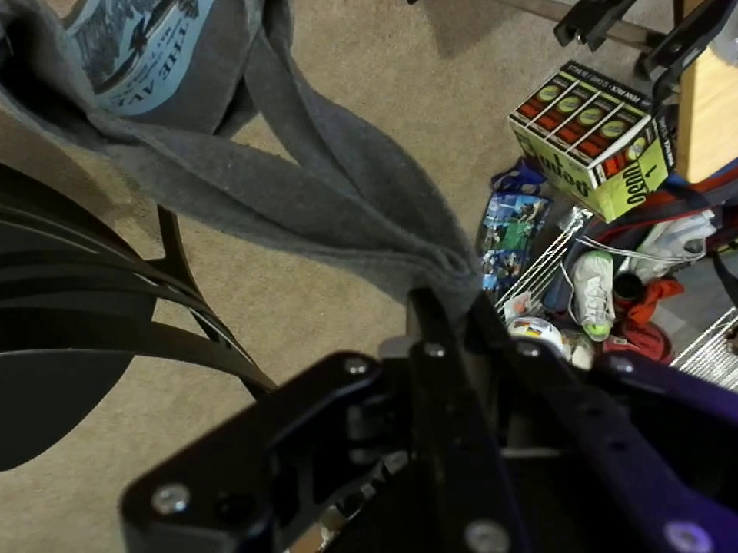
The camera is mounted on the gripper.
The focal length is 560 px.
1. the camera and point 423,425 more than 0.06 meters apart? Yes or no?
yes
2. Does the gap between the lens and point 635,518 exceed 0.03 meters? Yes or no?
yes
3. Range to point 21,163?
~1.064 meters
